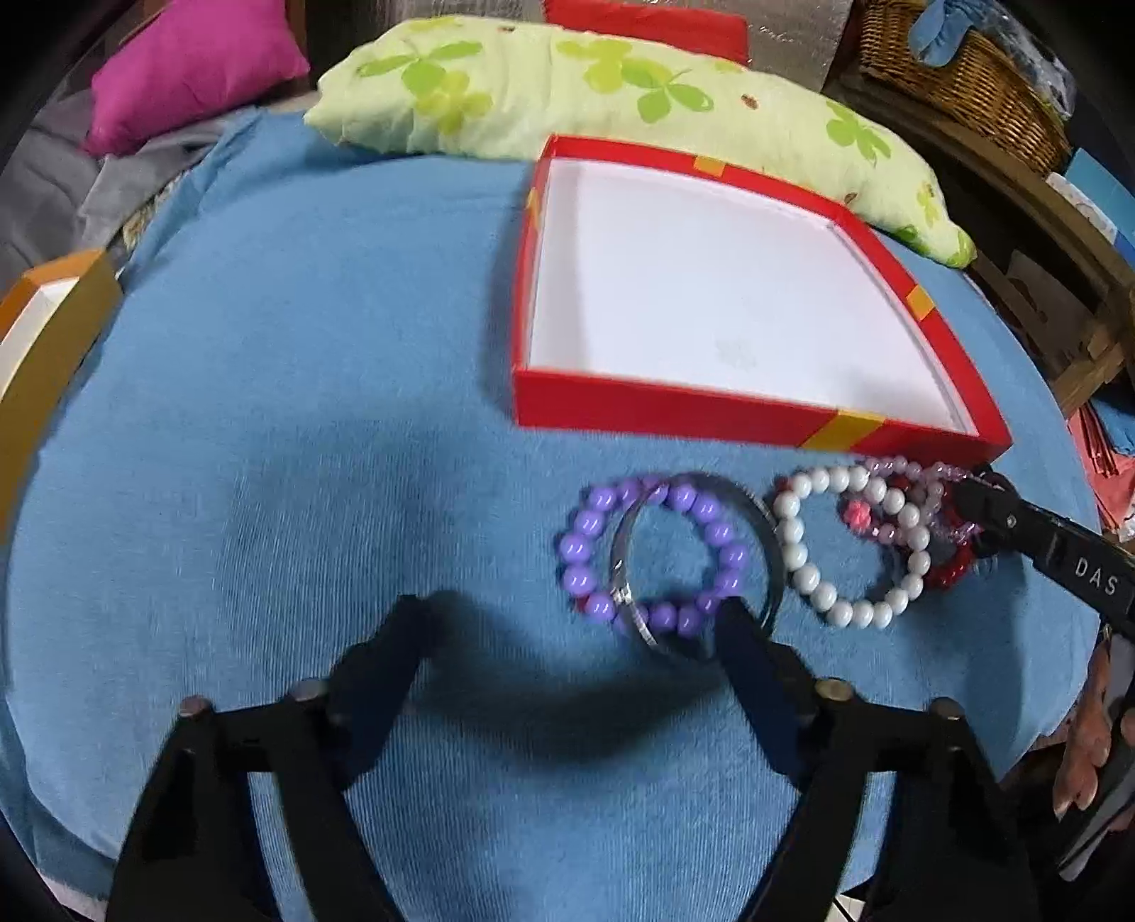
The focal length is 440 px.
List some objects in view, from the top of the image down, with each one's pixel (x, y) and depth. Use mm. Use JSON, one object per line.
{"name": "red and white box", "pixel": [657, 291], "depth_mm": 191}
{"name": "purple bead bracelet", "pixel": [687, 618], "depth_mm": 120}

